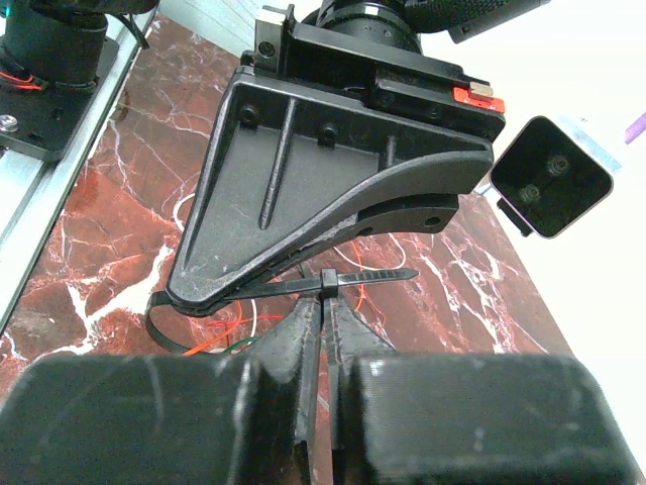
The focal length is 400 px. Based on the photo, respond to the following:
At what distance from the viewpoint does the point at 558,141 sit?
0.164 m

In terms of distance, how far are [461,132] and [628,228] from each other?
653 millimetres

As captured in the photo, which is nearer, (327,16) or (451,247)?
(327,16)

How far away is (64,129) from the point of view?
300 millimetres

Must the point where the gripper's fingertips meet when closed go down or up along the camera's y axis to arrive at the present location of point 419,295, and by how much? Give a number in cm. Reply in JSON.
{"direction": "down", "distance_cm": 4.1}

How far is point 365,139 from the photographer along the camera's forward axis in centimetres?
15.1

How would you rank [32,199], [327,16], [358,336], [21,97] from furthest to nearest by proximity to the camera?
[21,97] → [32,199] → [327,16] → [358,336]

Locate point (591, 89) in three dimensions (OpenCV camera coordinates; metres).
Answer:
(0.513, -0.300, 0.755)

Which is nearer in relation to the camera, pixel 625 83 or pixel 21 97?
pixel 21 97

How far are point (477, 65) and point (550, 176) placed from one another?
63.4 centimetres

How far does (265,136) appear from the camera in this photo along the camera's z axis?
149 mm

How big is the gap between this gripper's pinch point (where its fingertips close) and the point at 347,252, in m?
0.288

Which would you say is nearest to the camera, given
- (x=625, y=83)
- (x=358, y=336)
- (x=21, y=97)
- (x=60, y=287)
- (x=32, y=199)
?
(x=358, y=336)

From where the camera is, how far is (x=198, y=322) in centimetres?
27.7

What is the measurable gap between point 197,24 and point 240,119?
1.768ft

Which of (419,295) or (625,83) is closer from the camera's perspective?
(419,295)

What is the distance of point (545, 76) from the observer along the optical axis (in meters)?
0.728

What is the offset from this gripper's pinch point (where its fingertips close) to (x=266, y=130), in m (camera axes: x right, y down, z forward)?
(-0.017, -0.061, 0.001)

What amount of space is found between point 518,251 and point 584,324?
0.602ft

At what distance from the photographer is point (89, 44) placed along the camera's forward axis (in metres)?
0.307

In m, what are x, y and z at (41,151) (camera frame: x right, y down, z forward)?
(-0.202, -0.067, 0.279)

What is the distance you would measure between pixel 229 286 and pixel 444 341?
0.363 m

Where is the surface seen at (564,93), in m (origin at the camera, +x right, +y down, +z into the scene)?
(0.462, -0.294, 0.758)

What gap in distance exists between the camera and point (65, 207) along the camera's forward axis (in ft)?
0.899

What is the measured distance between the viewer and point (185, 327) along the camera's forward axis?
0.883ft

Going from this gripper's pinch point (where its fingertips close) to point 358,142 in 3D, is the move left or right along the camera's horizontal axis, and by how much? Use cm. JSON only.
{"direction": "right", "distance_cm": 1.8}

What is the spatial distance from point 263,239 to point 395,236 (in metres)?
0.402
